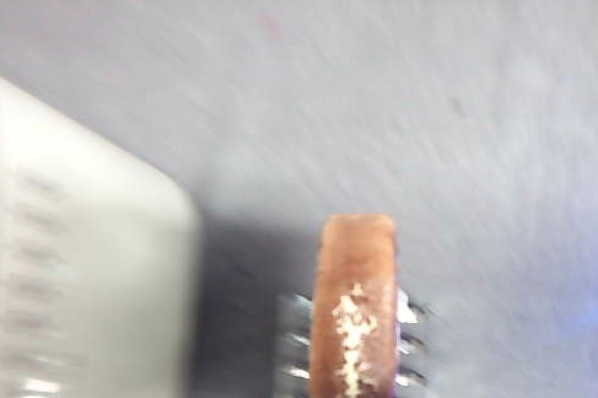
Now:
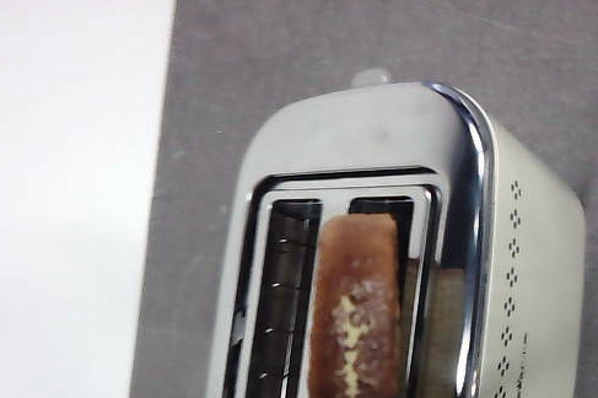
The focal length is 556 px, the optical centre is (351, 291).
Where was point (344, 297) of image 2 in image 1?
moved
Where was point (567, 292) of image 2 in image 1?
[161, 309]
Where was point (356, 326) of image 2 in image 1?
moved
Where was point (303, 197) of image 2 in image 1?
out of view
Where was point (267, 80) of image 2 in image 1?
out of view
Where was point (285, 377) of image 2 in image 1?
out of view
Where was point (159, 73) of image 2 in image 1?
out of view
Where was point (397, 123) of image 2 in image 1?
out of view
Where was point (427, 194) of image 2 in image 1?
out of view
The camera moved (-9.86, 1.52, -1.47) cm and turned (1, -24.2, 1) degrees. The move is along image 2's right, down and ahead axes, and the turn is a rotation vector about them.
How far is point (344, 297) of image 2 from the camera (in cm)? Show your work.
Same point in image 1: it moved, so can't triangulate
Depth by eye ≈ 10.4 cm
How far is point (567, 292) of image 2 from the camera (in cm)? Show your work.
Same point in image 1: (161, 309)
Lens distortion: small
Without the rotation = (161, 309) rotated by (-1, 24.2, -1) degrees = (403, 319)
Shift in x = 403 − 567 = -164 px
Pixels from centre = 403 − 351 = 52 px
Depth = (focal length × move right − pixels from centre × move ahead) / shift = (556 × (-9.86) − 52 × (-1.47)) / (-164) = (-5482.16 − (-76.44)) / (-164) = -5405.72 / (-164) = 33.0 cm
